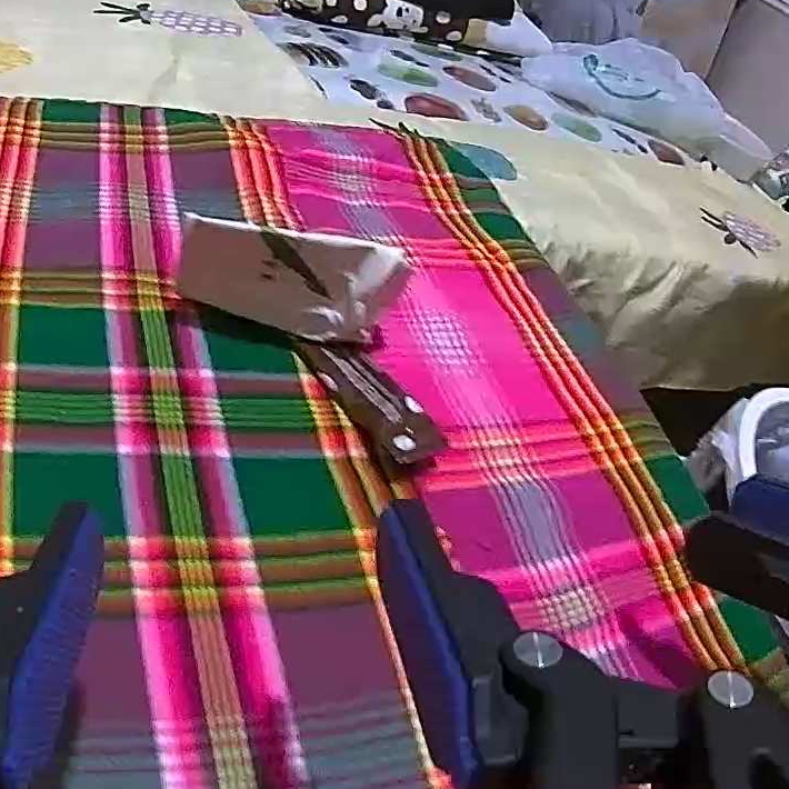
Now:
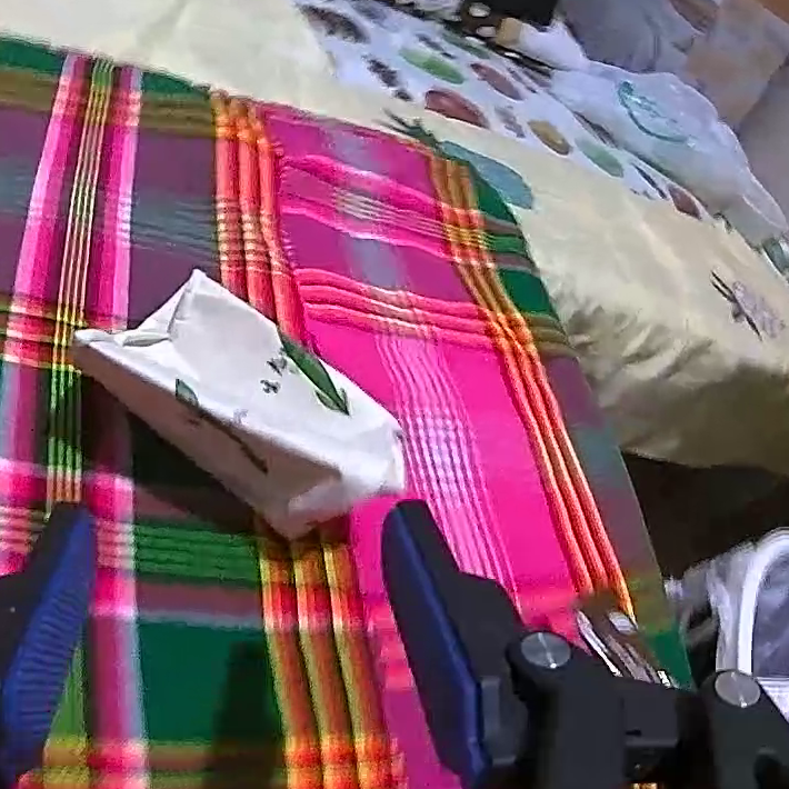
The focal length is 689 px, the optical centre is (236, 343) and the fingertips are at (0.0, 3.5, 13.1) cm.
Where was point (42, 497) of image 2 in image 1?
[149, 387]
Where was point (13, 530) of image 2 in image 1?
[132, 408]
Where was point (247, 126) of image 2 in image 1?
[251, 136]
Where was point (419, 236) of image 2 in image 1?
[404, 198]
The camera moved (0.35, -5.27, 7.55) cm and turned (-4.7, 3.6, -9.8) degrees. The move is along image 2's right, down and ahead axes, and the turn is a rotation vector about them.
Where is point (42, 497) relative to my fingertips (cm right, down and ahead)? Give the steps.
Same point in image 1: (149, 387)
Lens distortion: small
Without the rotation = (149, 387) rotated by (4.7, -3.6, 9.8) degrees = (103, 312)
Disparity in y = 312 - 497 = -185 px
Pixels from centre = 312 - 343 = -31 px
Depth = (focal length × move down - pixels from centre × move ahead) / disparity = (689 × (-5.27) - (-31) × 7.55) / (-185) = (-3631.03 - (-234.05)) / (-185) = -3396.98 / (-185) = 18.4 cm
Right of the camera ≈ -5.4 cm
Down from the camera ≈ 4.3 cm
From the fingertips = (right, down, depth) - fingertips = (-5.4, 4.3, 18.4) - (0.0, 3.5, 13.1) = (-5.4, 0.8, 5.3) cm
Would closing now pinch that exact spot? no
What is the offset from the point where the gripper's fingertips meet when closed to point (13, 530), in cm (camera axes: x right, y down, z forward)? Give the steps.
Same point in image 1: (132, 408)
Lens distortion: significant, but it mostly cancels in the depth
Without the rotation = (132, 408) rotated by (4.7, -3.6, 9.8) degrees = (83, 329)
Disparity in y = 329 - 530 = -201 px
Pixels from centre = 329 - 343 = -14 px
Depth = (focal length × move down - pixels from centre × move ahead) / disparity = (689 × (-5.27) - (-14) × 7.55) / (-201) = (-3631.03 - (-105.7)) / (-201) = -3525.33 / (-201) = 17.5 cm
Right of the camera ≈ -6.0 cm
Down from the camera ≈ 5.1 cm
From the fingertips = (right, down, depth) - fingertips = (-6.0, 5.1, 17.5) - (0.0, 3.5, 13.1) = (-6.0, 1.6, 4.4) cm
Would closing now pinch that exact spot? no
